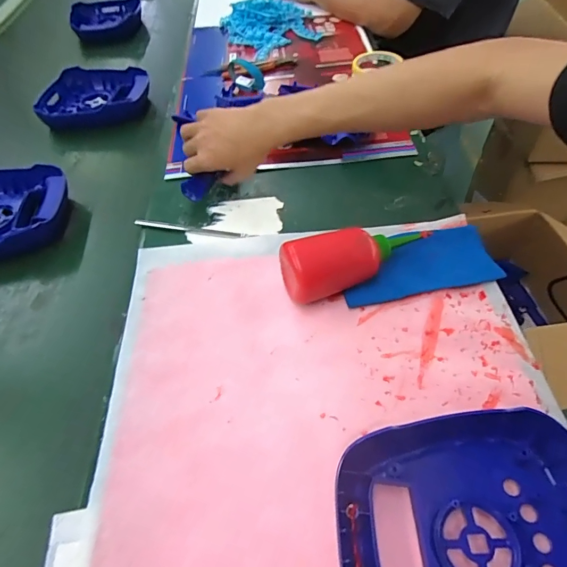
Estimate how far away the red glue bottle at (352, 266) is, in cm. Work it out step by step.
Endpoints: (280, 270), (430, 232)
True span ≈ 16.5 cm
Span in the image = √((430 - 280)² + (270 - 232)²) = 155 px
Focal length ≈ 380 px
Distance = focal length · true span / span in the image = 380 · 16.5 / 155 = 40.5 cm
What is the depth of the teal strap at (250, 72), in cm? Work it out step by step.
Endpoints: (228, 65), (264, 83)
True span ≈ 7.3 cm
Span in the image = √((264 - 228)² + (83 - 65)²) = 40 px
Distance = focal length · true span / span in the image = 380 · 7.3 / 40 = 69.3 cm
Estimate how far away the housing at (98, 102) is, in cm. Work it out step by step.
Endpoints: (35, 103), (149, 102)
True span ≈ 21.4 cm
Span in the image = √((149 - 35)² + (103 - 102)²) = 114 px
Distance = focal length · true span / span in the image = 380 · 21.4 / 114 = 71.3 cm
